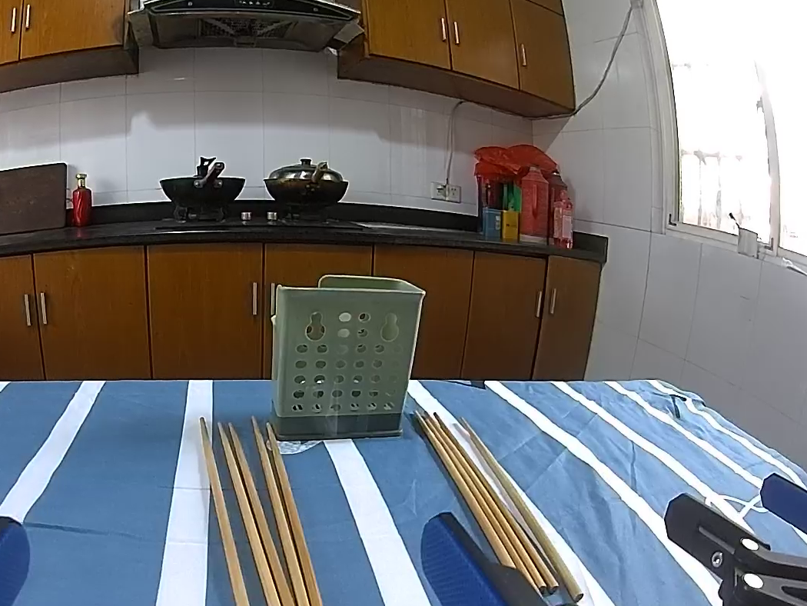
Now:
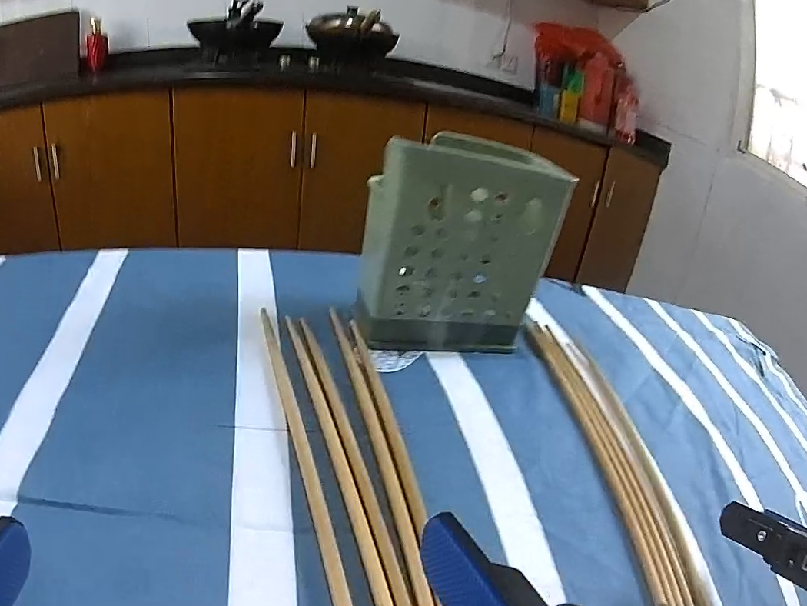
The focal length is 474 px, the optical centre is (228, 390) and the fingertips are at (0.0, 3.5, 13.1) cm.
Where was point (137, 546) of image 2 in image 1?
[102, 550]
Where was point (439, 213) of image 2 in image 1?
[315, 334]
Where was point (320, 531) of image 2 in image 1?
[225, 543]
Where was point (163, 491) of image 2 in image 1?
[122, 522]
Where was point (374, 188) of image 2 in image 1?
[275, 324]
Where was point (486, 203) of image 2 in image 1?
[351, 322]
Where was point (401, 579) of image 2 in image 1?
[281, 568]
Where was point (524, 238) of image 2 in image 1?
[386, 344]
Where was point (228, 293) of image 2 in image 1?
[178, 410]
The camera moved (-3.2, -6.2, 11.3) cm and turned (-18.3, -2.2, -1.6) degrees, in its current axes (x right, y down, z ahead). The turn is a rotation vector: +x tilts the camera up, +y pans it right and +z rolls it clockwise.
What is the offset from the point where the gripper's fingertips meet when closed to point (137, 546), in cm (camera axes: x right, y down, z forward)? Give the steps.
Same point in image 1: (102, 550)
Lens distortion: small
Corrected for the turn = (102, 550) rotated by (18.3, 2.2, 1.6) degrees = (125, 389)
Shift in y = 389 - 546 = -157 px
Pixels from centre = 389 - 390 = -1 px
Depth = (focal length * move down - pixels from centre * move ahead) / shift = (474 * (-6.2) - (-1) * 11.3) / (-157) = (-2938.8 - (-11.3)) / (-157) = -2927.5 / (-157) = 18.6 cm
Right of the camera ≈ -3.8 cm
Down from the camera ≈ 6.5 cm
From the fingertips = (right, down, depth) - fingertips = (-3.8, 6.5, 18.6) - (0.0, 3.5, 13.1) = (-3.8, 3.0, 5.5) cm
Would the fingertips close on that exact spot? no
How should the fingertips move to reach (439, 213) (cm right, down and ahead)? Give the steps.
Same point in image 1: (315, 334)
Lens distortion: too large to triangulate
Depth ≈ 24.7 cm
Right of the camera ≈ 12.5 cm
Down from the camera ≈ -10.5 cm
From the fingertips = (right, down, depth) - fingertips = (12.5, -10.5, 24.7) - (0.0, 3.5, 13.1) = (12.5, -14.0, 11.6) cm
Would the fingertips close on that exact spot? no
